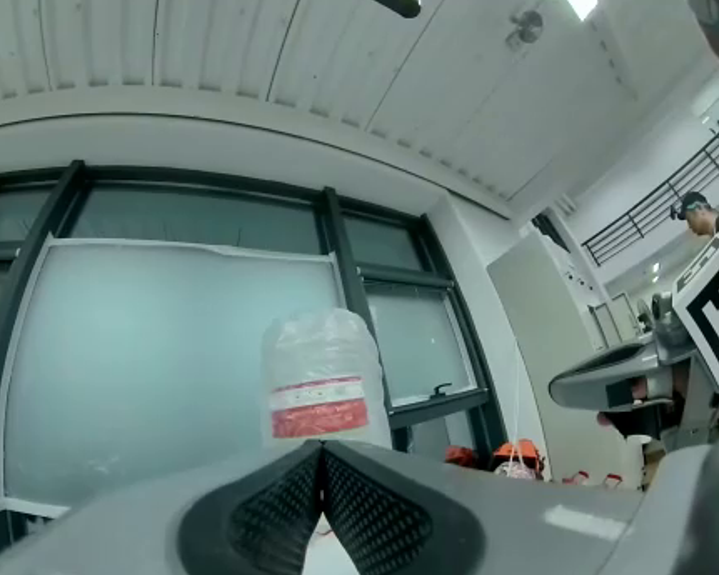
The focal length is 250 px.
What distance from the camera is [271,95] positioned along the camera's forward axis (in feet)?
4.383

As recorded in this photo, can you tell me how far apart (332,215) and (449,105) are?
1242 millimetres

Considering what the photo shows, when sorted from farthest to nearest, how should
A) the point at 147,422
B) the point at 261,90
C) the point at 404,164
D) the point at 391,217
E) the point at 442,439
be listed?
the point at 391,217 > the point at 404,164 > the point at 442,439 > the point at 261,90 > the point at 147,422

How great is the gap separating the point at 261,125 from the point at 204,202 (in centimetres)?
59.0

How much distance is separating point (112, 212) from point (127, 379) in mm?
1053

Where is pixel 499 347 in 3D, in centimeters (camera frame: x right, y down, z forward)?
(92.8, 37.2, 155.8)

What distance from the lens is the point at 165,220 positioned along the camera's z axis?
3.911 feet

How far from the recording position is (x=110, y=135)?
896 mm

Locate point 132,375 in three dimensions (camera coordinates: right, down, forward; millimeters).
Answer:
(-861, 326, 686)

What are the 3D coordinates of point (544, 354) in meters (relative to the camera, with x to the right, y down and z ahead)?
(1.091, 0.356, 1.308)

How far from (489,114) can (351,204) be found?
1.357 m

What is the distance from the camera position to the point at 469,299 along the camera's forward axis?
5.917ft

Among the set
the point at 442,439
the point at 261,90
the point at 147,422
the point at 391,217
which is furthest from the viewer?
the point at 391,217

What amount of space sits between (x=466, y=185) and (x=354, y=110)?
4.162ft

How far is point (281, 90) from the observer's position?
4.375 feet

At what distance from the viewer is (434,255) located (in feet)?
6.916

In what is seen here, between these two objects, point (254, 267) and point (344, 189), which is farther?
point (344, 189)

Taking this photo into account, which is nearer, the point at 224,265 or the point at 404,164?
the point at 224,265

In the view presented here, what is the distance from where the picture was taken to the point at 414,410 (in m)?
1.194

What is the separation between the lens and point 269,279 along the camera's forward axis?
1.241 metres

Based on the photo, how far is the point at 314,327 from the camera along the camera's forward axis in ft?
1.527

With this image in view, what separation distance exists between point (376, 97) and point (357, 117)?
7.34 inches

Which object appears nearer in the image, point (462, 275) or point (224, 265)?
point (224, 265)
